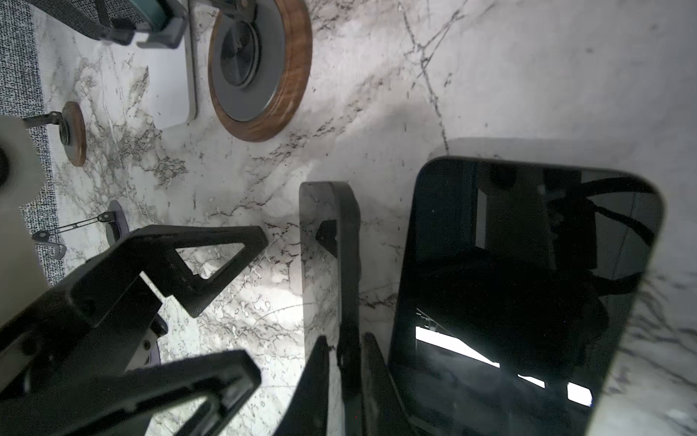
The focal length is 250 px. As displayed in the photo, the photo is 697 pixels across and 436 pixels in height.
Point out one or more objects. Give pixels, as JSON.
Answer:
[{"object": "phone", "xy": [328, 257]}]

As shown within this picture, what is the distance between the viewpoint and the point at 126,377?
0.226 feet

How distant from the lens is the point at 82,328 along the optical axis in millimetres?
109

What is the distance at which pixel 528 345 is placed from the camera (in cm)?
9.5

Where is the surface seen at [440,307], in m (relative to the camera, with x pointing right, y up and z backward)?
(0.039, -0.036, -0.109)

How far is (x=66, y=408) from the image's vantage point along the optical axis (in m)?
0.062

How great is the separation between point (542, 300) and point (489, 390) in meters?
0.041

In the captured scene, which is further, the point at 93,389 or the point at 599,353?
the point at 599,353

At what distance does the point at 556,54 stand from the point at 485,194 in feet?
0.162

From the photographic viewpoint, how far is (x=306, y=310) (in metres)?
0.156

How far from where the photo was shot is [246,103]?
153mm

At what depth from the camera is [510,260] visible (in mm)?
94

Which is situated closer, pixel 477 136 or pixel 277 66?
pixel 477 136

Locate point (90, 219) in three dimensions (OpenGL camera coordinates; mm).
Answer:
(-419, -2, -383)

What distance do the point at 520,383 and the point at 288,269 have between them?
0.127m

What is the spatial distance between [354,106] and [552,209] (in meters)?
0.093

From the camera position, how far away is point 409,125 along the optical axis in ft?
0.375

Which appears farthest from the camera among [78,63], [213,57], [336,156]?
[78,63]
